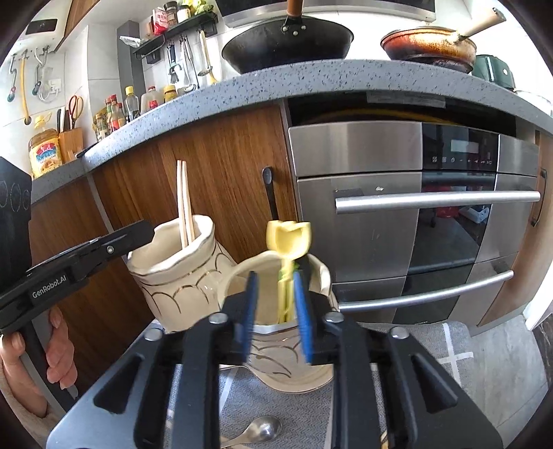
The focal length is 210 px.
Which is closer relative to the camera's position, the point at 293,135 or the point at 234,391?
the point at 234,391

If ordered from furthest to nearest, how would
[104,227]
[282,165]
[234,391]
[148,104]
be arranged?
[148,104] → [104,227] → [282,165] → [234,391]

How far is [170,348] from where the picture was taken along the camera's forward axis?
0.06 m

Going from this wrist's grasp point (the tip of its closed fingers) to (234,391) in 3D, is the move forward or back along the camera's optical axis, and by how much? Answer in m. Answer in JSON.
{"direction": "forward", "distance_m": 0.041}

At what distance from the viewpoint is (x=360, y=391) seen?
0.04 m

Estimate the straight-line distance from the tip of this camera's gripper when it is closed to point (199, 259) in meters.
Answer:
0.06

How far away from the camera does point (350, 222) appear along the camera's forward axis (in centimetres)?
32.5

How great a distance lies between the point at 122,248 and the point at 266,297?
0.12 meters

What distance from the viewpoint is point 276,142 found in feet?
0.93

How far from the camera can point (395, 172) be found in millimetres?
272

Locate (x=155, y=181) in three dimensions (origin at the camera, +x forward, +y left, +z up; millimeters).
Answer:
(346, 220, 84)

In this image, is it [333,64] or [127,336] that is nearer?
[333,64]

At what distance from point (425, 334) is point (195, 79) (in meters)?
1.03

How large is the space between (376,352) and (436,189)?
324mm

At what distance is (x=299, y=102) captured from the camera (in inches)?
12.67

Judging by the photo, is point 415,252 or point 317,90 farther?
point 415,252

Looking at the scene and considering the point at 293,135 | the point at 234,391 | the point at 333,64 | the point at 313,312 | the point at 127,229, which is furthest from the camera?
the point at 293,135

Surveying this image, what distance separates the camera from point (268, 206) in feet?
1.10

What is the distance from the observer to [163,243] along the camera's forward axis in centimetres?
18.6

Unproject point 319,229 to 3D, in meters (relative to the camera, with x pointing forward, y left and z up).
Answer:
(0.341, -0.074, -0.004)

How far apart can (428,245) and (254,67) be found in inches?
21.25

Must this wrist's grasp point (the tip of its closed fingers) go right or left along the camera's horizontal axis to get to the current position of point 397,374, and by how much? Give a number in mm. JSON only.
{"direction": "right", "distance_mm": 38}

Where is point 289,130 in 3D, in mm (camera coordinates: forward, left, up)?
(273, -22, 132)

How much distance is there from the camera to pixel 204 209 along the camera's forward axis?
0.36 meters

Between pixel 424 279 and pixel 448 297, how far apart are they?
7.2 centimetres

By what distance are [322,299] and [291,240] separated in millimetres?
66

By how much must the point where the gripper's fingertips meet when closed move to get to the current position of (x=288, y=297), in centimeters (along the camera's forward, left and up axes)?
(1.5, -0.9, -1.4)
